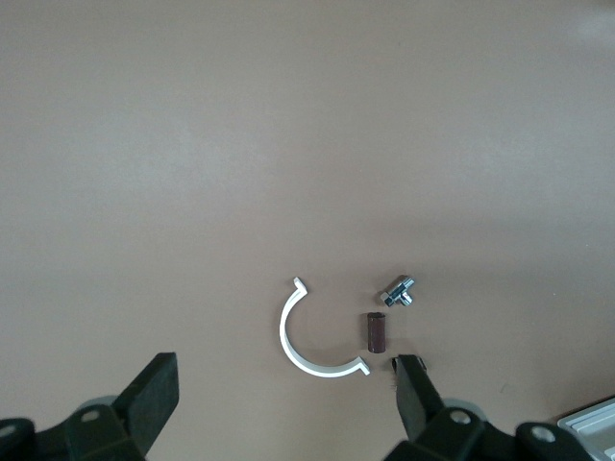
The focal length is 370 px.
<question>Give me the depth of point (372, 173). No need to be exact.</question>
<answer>60 centimeters.</answer>
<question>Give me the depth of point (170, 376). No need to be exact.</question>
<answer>15 centimeters.</answer>
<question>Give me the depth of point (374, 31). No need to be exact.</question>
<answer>57 centimeters.</answer>
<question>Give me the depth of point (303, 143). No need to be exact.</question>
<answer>59 centimeters.</answer>
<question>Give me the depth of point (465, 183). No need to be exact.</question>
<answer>60 centimeters.</answer>
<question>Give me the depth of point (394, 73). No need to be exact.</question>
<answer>58 centimeters.</answer>
